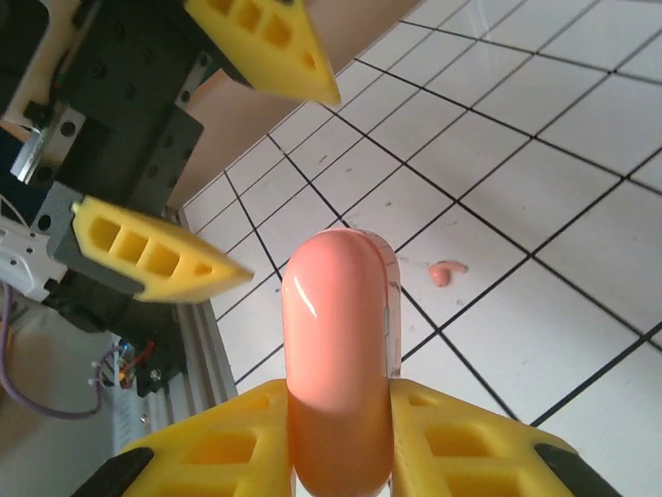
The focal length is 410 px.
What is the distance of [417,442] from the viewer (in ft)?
0.208

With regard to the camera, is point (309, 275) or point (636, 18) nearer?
point (309, 275)

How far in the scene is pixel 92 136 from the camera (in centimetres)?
16.5

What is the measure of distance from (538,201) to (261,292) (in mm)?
313

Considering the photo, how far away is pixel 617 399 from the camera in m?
0.258

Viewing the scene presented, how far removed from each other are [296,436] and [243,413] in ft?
0.040

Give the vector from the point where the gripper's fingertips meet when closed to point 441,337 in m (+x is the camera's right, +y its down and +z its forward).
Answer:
(0.091, 0.036, 0.249)

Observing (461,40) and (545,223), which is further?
(461,40)

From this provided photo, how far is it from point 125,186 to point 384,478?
16.3 centimetres

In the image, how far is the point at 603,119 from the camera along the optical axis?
379mm

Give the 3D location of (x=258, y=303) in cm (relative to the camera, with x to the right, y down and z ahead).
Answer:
(-8.6, 6.0, 48.2)

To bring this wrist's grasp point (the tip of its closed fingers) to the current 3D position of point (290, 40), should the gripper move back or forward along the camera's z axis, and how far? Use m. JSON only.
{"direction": "forward", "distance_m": 0.053}

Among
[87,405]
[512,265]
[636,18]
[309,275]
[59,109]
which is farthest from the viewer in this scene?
[87,405]

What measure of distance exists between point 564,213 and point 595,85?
0.163 meters

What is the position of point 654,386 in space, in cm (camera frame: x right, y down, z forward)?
(20.1, 8.3, 25.2)

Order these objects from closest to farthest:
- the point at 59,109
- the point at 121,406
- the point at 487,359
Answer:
1. the point at 59,109
2. the point at 487,359
3. the point at 121,406

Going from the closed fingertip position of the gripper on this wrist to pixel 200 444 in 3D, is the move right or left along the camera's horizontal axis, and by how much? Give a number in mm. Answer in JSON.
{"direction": "left", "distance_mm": 24}

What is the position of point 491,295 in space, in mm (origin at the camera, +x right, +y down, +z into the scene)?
(134, 36, 340)

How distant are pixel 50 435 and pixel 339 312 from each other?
65.2 cm

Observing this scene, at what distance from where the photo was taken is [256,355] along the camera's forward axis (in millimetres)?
438

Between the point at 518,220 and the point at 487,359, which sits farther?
the point at 518,220

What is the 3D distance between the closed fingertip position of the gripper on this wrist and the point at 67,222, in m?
0.120

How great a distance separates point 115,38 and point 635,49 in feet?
1.569

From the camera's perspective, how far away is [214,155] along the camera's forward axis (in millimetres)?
777

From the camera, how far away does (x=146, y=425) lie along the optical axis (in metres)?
0.461

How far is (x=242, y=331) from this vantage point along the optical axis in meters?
0.469

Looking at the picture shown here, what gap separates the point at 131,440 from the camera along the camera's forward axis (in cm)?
46.1
